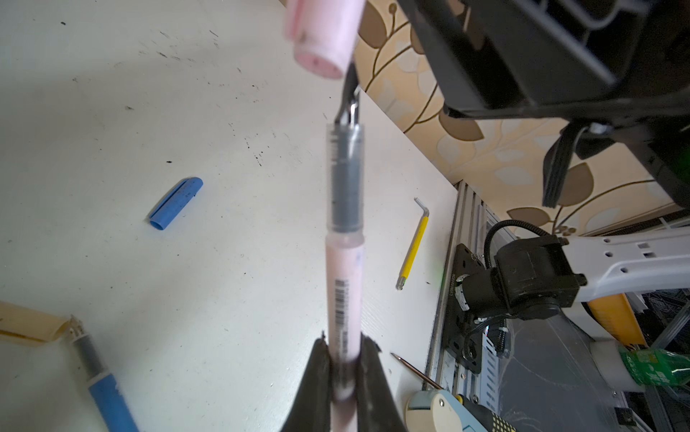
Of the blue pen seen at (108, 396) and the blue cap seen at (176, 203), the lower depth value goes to the blue pen.
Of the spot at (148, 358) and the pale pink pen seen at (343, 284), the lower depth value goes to the pale pink pen seen at (343, 284).
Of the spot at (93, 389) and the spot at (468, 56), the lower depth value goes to the spot at (468, 56).
